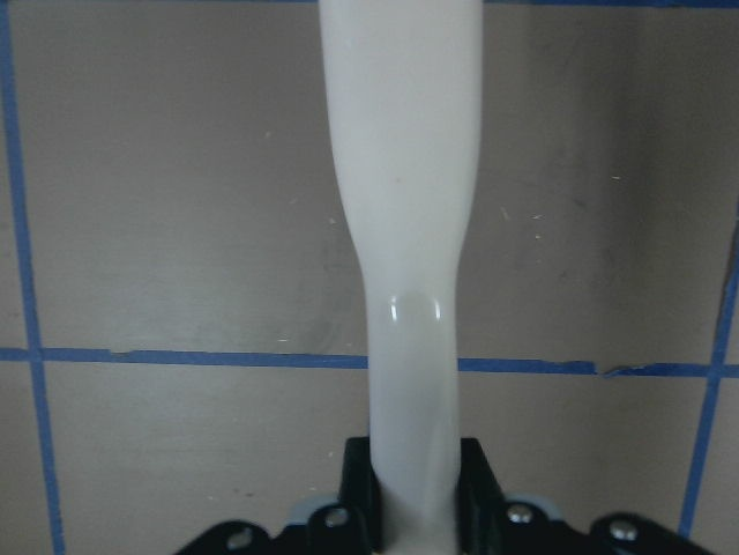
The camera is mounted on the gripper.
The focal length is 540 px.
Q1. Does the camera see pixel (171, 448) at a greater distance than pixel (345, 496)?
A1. yep

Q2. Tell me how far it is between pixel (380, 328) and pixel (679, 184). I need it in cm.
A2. about 27.4 cm

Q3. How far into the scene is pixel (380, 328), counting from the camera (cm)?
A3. about 14.9 cm

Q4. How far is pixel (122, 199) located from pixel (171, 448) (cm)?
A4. about 18.1 cm

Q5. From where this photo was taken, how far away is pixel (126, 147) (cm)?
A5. about 33.9 cm

